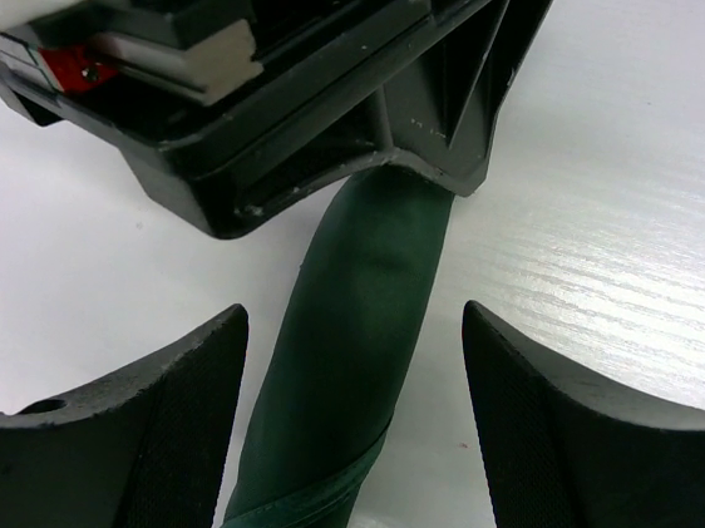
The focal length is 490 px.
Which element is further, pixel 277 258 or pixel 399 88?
pixel 277 258

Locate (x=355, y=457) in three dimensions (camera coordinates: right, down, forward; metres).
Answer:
(0.001, 0.057, 0.147)

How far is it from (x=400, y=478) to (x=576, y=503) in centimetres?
10.2

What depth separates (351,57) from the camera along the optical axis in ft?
0.239

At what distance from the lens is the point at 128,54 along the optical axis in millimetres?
62

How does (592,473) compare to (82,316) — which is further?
(82,316)

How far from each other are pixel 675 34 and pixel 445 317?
0.131m

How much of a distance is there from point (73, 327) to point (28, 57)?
166 millimetres

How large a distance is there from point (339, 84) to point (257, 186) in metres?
0.020

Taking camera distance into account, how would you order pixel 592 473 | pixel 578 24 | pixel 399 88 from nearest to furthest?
pixel 592 473
pixel 399 88
pixel 578 24

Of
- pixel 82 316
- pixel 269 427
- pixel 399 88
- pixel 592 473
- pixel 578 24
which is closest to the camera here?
pixel 592 473

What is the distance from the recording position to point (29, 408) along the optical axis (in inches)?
3.07

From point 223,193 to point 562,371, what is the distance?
70mm

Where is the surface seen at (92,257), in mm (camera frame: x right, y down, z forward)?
(-113, -3, 213)

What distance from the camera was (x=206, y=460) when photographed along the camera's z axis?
111mm

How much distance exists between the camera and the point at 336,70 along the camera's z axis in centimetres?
7.2

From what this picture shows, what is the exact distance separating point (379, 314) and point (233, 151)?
0.308 ft

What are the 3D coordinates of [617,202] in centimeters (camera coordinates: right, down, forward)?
(9.1, -2.1, 16.6)

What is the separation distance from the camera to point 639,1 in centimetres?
17.7

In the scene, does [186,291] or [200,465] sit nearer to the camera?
[200,465]

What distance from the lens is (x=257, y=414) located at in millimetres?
155

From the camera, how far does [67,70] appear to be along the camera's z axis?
0.069 metres

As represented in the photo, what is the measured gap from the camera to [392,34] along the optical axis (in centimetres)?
7.7
